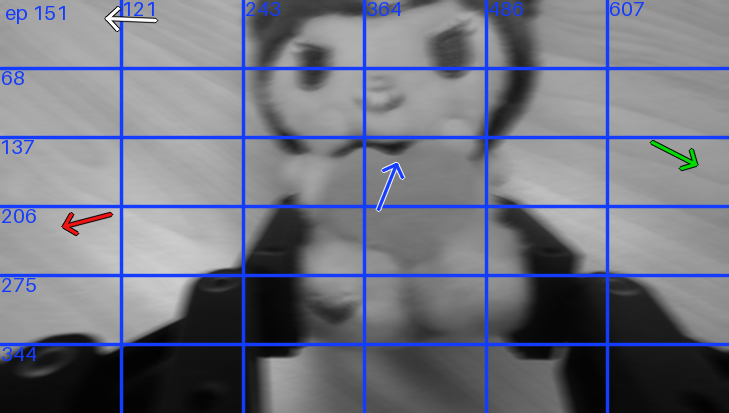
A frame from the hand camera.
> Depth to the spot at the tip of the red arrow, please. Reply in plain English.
Somewhere near 0.129 m.
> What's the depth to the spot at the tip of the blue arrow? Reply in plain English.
Maybe 0.076 m.
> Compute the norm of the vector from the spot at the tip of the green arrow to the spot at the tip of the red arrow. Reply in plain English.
That's roughly 0.219 m.
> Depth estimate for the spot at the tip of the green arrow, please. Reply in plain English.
Approximately 0.127 m.
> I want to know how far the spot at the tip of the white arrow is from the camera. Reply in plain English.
Roughly 0.143 m.
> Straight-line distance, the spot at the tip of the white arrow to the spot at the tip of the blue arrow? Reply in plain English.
I get 0.140 m.
